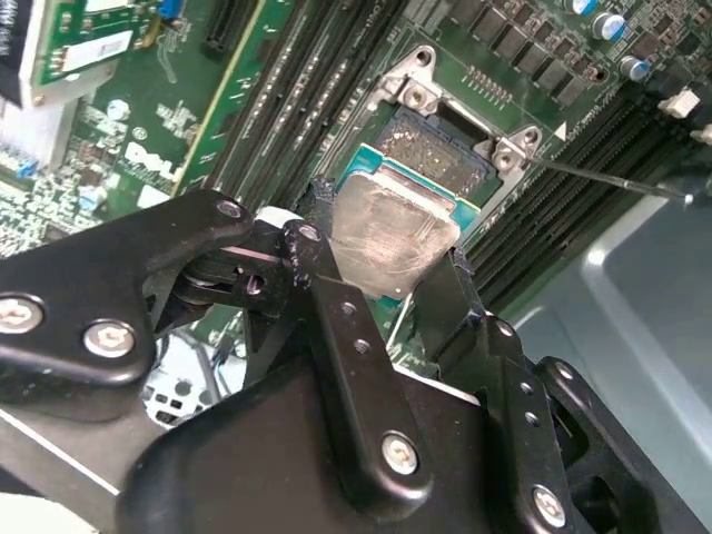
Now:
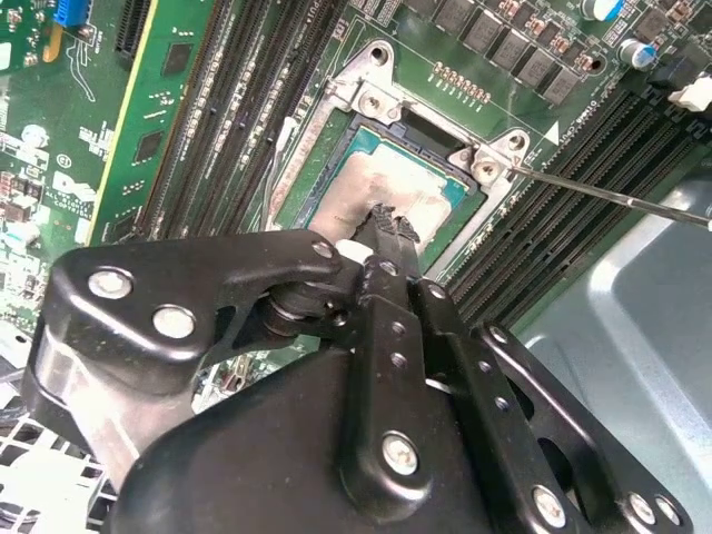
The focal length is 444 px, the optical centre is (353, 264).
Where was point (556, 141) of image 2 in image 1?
[563, 138]
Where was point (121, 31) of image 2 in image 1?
[214, 25]
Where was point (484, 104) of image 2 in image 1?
[506, 103]
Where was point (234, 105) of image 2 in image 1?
[295, 92]
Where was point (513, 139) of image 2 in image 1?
[528, 134]
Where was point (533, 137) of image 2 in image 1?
[545, 133]
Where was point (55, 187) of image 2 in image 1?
[127, 156]
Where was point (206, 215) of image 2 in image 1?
[260, 188]
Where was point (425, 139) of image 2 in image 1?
[455, 130]
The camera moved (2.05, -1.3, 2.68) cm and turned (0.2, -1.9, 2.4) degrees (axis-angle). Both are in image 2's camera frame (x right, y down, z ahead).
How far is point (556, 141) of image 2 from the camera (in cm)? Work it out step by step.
Same point in image 1: (563, 138)
Lens distortion: small
Without the rotation = (563, 138) rotated by (-0.2, 1.9, -2.4) degrees = (576, 129)
Parallax in x = 576 - 556 = 20 px
Pixels from centre = 576 - 353 = 223 px
Depth = (focal length · move right - pixels from centre · move ahead) / parallax = (444 · 2.05 - 223 · 2.68) / 20 = (910.2 - 597.64) / 20 = 312.56 / 20 = 15.6 cm
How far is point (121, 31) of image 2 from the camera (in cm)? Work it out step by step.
Same point in image 1: (214, 25)
Lens distortion: small
Without the rotation = (214, 25) rotated by (-0.2, 1.9, -2.4) degrees = (221, 35)
Parallax in x = 221 - 121 = 100 px
Pixels from centre = 221 - 353 = -132 px
Depth = (focal length · move right - pixels from centre · move ahead) / parallax = (444 · 2.05 - (-132) · 2.68) / 100 = (910.2 - (-353.76)) / 100 = 1263.96 / 100 = 12.6 cm
